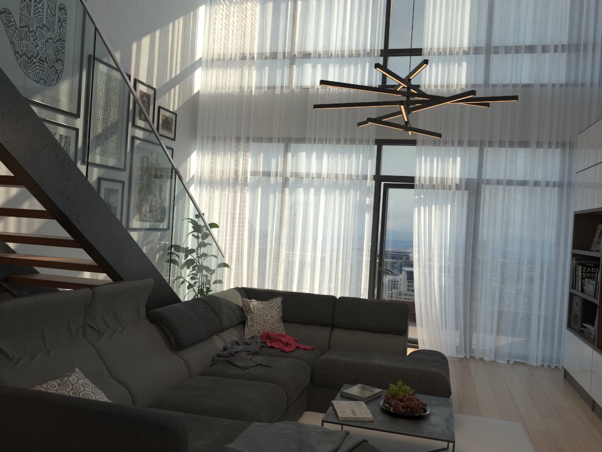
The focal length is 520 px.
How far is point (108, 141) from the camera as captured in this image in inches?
127

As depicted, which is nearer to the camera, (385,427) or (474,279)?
(385,427)

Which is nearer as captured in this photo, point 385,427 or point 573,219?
point 385,427

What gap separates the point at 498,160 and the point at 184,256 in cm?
371

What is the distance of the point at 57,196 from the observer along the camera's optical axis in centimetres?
277

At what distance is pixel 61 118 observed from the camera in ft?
9.25

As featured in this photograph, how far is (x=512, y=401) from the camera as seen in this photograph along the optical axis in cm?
445

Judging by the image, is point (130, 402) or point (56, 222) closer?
point (130, 402)

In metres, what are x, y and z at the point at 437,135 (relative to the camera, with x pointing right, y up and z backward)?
(0.84, 0.55, -3.20)

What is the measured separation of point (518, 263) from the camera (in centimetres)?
584

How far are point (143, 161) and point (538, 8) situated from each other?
15.4 ft

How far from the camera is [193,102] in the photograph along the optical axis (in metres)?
6.74

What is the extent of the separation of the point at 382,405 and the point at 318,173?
3.67 m

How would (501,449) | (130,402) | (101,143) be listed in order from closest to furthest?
(130,402) → (101,143) → (501,449)

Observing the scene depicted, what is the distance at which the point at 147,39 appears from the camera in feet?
18.5

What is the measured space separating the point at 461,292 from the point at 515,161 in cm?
157

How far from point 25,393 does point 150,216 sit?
70.9 inches

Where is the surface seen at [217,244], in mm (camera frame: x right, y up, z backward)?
(-783, -174, -4908)

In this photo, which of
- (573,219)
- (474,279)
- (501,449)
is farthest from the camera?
(474,279)

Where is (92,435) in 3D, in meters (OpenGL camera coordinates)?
(-0.79, -0.79, -1.97)

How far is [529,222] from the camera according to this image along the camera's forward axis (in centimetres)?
572

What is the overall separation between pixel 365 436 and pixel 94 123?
2.64 meters

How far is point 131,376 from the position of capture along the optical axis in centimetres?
291
